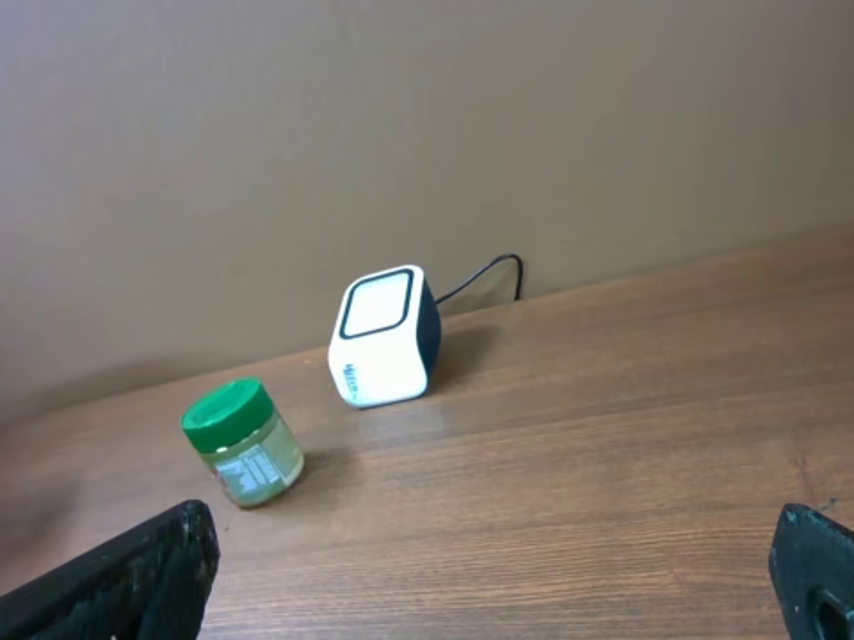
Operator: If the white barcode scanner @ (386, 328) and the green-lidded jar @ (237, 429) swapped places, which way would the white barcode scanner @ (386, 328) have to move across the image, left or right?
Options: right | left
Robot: left
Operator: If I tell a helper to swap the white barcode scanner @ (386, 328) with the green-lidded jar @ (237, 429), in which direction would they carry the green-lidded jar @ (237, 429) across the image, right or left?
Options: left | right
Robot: right
